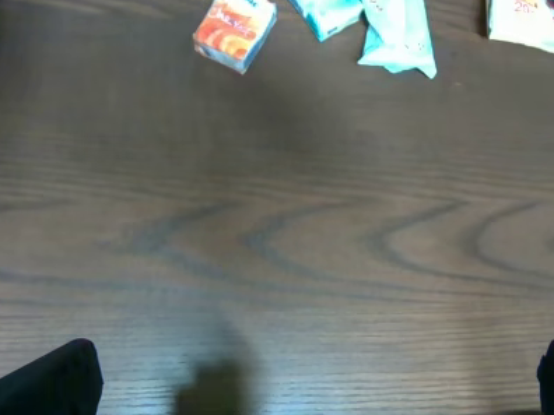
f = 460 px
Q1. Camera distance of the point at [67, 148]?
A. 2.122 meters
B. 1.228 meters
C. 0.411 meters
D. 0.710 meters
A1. C

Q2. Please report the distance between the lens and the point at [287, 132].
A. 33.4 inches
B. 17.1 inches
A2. B

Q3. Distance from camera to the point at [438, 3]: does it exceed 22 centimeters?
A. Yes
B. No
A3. A

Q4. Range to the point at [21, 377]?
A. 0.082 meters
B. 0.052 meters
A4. A

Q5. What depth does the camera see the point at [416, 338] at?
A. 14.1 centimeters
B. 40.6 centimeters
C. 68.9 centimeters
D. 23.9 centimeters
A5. B

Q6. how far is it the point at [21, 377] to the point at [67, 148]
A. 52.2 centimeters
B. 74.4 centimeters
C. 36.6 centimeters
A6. C

